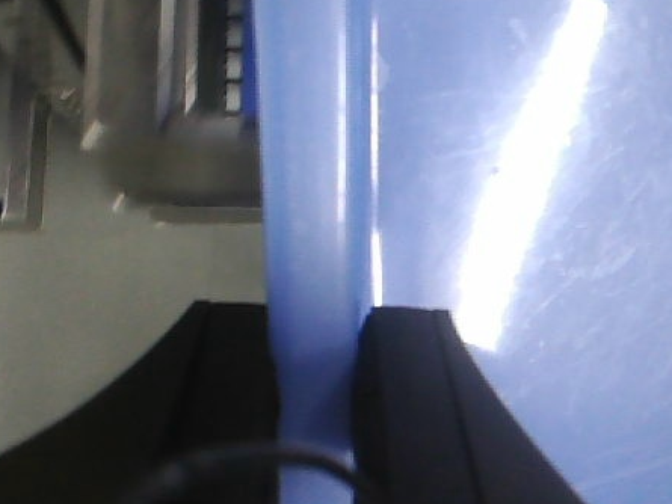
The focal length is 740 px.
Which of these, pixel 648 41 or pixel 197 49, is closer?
pixel 648 41

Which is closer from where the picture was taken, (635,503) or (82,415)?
(82,415)

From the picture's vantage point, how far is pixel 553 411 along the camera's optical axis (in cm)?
18.7

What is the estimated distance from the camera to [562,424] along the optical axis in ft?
0.61

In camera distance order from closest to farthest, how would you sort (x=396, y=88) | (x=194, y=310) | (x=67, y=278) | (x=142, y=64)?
(x=194, y=310) → (x=396, y=88) → (x=142, y=64) → (x=67, y=278)

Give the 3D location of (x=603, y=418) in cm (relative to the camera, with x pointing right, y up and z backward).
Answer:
(6.4, -4.0, -18.8)

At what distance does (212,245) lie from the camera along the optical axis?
41.22 inches

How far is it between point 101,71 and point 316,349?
18.4cm

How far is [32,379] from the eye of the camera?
1031 mm

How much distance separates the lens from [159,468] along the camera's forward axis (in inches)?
2.81

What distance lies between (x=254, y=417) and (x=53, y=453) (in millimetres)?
23

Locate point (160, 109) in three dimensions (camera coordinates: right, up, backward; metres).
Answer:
(-0.062, 0.051, -0.260)

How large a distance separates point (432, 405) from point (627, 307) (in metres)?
0.11

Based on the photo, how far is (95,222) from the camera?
101.7 centimetres

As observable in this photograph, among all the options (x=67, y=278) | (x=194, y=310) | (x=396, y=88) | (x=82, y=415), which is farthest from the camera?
(x=67, y=278)

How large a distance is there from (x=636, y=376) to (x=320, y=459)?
0.360 feet

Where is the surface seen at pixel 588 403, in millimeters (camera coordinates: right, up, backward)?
(61, -36, -188)

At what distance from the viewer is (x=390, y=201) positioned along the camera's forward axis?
0.580ft

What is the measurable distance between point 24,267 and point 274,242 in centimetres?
99.2

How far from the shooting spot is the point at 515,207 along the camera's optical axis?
0.18m

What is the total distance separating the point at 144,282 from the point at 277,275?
97.7cm

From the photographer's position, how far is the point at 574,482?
0.19 metres

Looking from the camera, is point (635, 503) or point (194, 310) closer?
point (194, 310)
